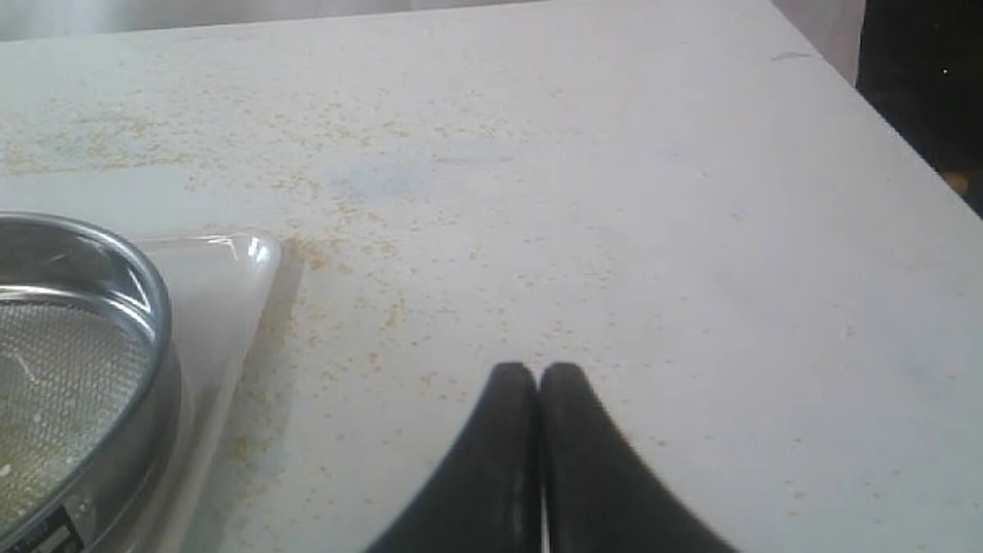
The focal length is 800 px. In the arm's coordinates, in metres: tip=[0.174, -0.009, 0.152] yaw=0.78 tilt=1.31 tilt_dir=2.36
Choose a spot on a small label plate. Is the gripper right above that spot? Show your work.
Small label plate: pixel (41, 548)
Going straight down, the gripper lands: below the image
Gap right in the image ≈ -0.147 m
Gap up in the image ≈ 0.062 m
Image right, in the arm's axes = (cos(yaw), sin(yaw)) = (cos(0.78), sin(0.78)) = (0.711, 0.703)
Image up, in the arm's axes = (-sin(yaw), cos(yaw)) = (-0.703, 0.711)
Move = gap right · image right + gap up · image up = -0.147 · (0.711, 0.703) + 0.062 · (-0.703, 0.711) = (-0.148, -0.059) m
Goal = tip + move = (0.174, -0.009) + (-0.148, -0.059) = (0.026, -0.068) m
Distance to move = √((-0.148)² + (-0.059)²) = 0.159 m
Lined up (within 0.02 m)? 0.159 ≥ 0.02, so no
